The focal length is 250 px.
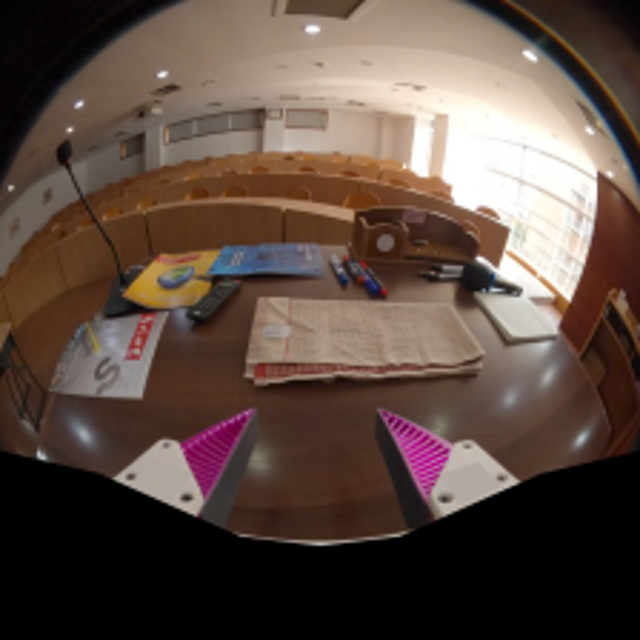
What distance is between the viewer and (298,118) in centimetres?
518.3

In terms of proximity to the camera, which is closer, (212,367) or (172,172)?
(212,367)

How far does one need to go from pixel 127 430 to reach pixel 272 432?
8.24 inches

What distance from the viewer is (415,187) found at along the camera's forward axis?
324.8 cm

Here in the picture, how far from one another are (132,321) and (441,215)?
35.14 inches

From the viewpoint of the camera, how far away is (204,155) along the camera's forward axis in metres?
5.28

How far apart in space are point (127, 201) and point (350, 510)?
4539 millimetres

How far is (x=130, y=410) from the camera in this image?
258mm

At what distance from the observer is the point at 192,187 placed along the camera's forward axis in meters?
2.86

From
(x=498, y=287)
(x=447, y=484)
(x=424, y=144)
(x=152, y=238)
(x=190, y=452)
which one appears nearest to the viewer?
(x=447, y=484)

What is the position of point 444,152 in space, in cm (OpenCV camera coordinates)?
(279.7, -374.8, 415.9)

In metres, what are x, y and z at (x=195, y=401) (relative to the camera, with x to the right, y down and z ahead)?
(-0.167, 0.111, 0.293)

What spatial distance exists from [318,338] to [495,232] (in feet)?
8.53

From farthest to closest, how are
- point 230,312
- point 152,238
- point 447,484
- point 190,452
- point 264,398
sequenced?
point 152,238 → point 230,312 → point 264,398 → point 190,452 → point 447,484

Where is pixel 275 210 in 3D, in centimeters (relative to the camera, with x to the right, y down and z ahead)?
(-34.6, -84.8, 179.7)

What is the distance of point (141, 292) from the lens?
1.460 ft

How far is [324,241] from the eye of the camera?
175.8 centimetres

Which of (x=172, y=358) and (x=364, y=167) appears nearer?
(x=172, y=358)

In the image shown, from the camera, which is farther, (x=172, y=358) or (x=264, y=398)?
(x=172, y=358)

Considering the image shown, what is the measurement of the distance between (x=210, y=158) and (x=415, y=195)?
17.036 feet

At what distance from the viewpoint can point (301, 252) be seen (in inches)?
26.28

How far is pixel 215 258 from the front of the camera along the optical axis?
0.62m

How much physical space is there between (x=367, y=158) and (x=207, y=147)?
4414mm
